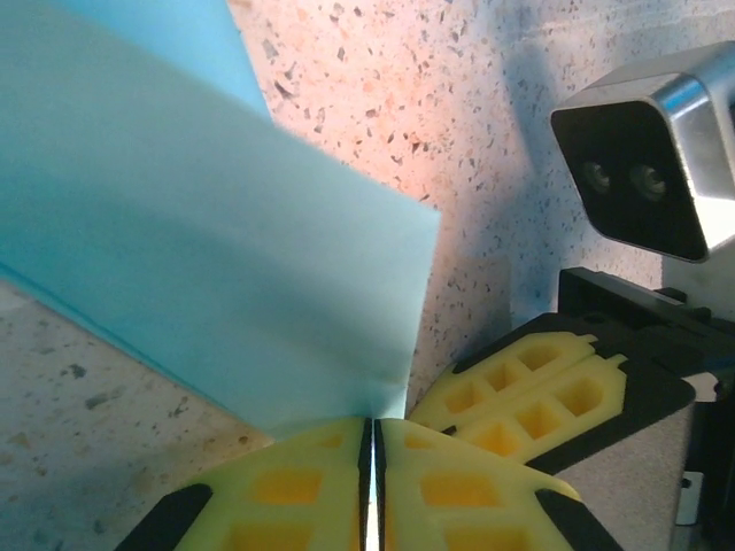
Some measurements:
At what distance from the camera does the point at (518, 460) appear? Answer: ~9.5 cm
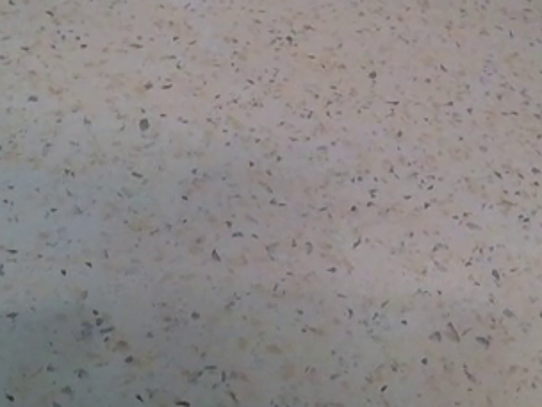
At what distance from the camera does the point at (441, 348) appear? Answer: ~20.2 cm
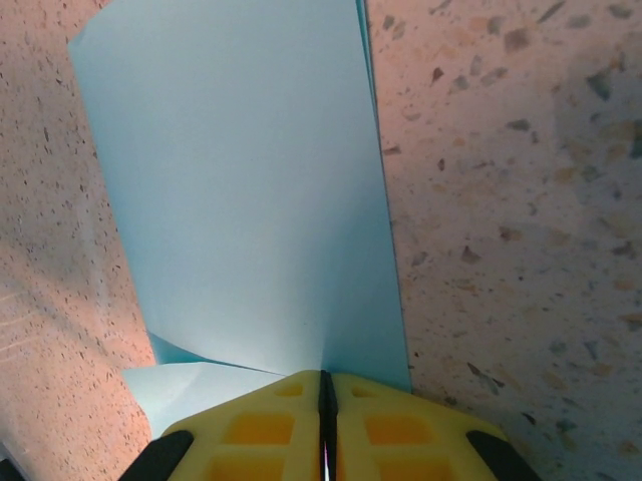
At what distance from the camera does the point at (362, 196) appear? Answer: ~7.6 cm
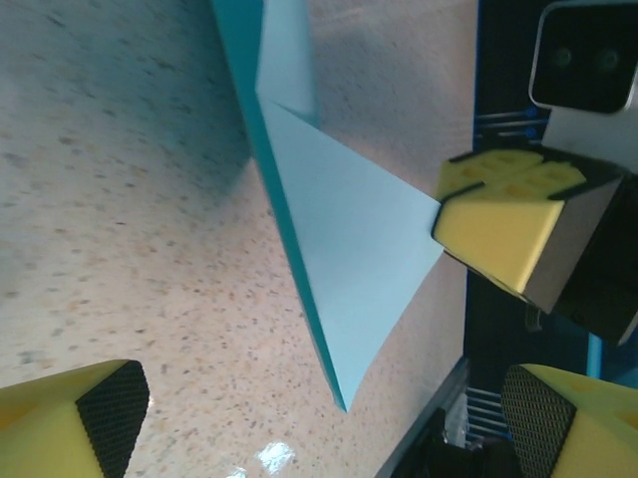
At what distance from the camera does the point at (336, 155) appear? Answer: ~11.4 cm
